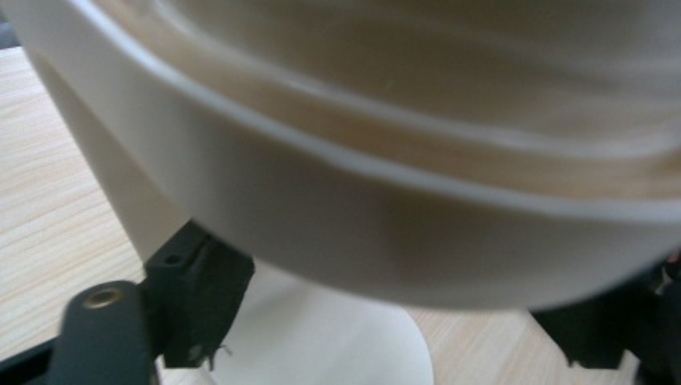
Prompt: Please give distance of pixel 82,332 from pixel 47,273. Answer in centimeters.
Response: Around 21.4 cm.

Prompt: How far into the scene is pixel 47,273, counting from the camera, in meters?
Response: Maybe 0.214 m.

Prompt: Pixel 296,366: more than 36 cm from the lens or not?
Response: no

